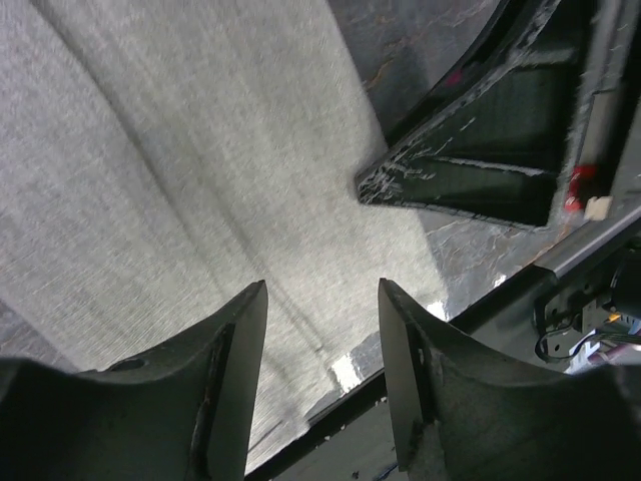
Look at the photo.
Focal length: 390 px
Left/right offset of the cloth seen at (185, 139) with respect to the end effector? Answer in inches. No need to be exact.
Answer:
Left by 2 in
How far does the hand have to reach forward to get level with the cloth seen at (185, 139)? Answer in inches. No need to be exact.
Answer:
Around 2 in
